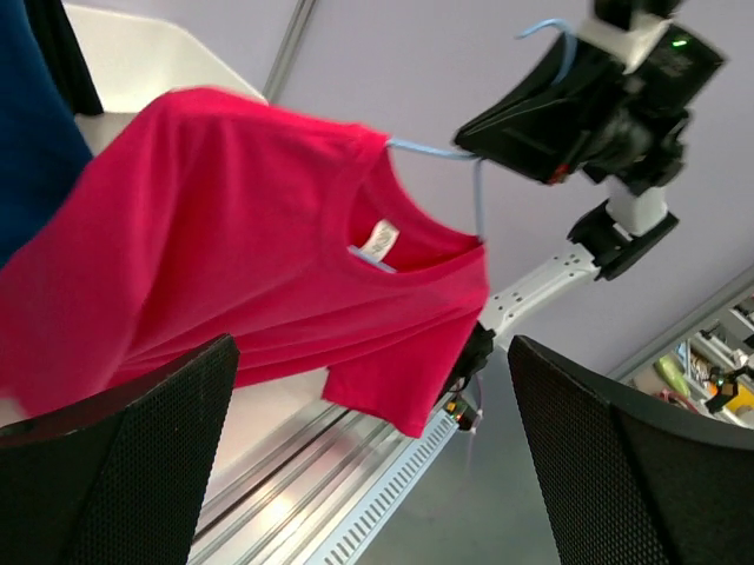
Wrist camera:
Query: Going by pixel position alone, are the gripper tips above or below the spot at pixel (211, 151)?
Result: Below.
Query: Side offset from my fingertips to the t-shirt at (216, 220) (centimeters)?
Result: 10.1 centimeters left.
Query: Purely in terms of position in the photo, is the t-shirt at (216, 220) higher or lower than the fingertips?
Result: Higher.
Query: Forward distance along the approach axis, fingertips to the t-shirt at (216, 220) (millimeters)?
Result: 135 millimeters.
